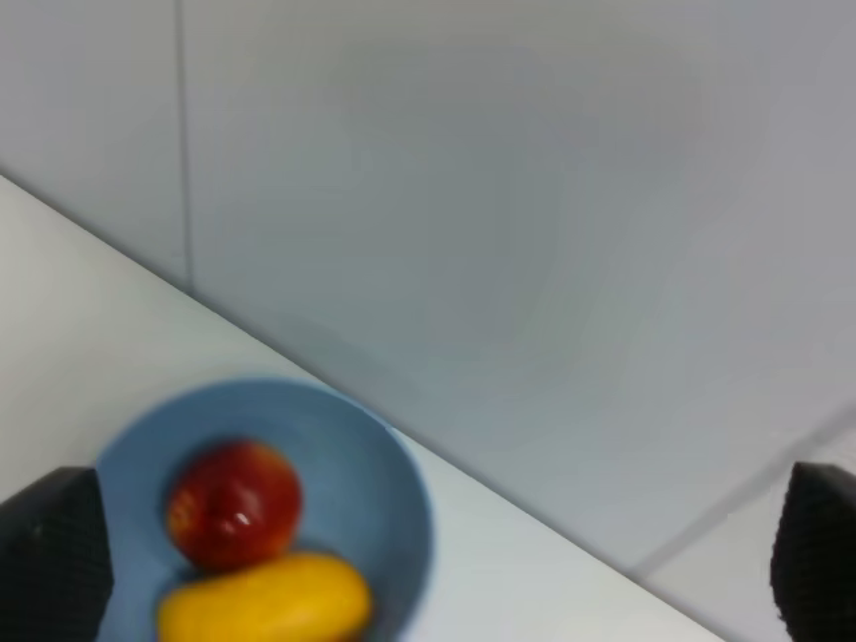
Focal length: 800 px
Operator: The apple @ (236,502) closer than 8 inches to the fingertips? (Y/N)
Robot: N
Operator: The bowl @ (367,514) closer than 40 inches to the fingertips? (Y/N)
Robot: Y
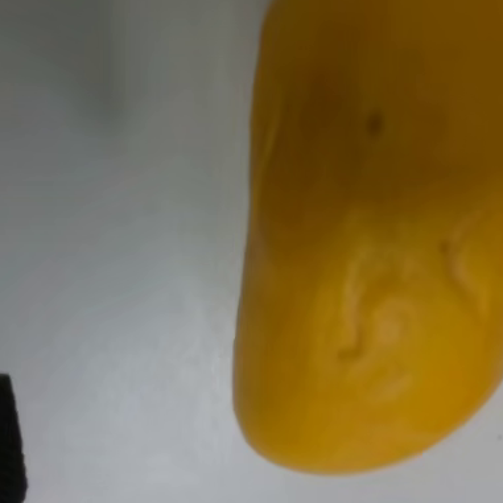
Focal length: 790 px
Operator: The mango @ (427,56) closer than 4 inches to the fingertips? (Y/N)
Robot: Y
